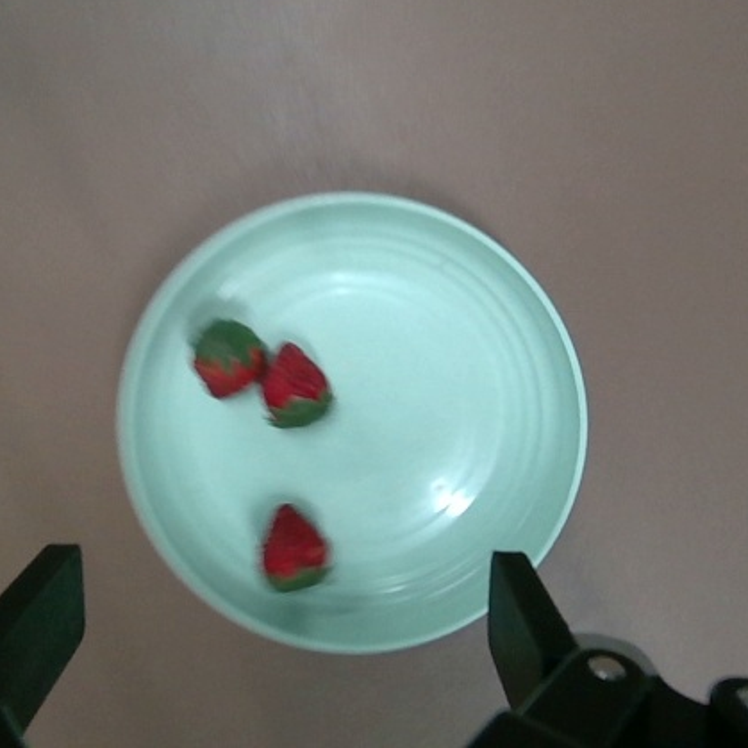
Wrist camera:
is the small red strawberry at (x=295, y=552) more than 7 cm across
no
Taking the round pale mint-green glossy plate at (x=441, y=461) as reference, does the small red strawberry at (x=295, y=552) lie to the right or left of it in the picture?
left
